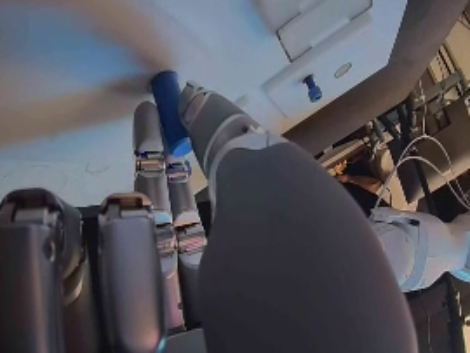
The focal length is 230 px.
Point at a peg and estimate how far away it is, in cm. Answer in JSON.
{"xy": [169, 105], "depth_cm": 12.1}
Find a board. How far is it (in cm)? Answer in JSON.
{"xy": [42, 0], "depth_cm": 6.6}
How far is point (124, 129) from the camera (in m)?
0.172
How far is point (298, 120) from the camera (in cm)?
33.4
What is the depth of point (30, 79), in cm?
9.1
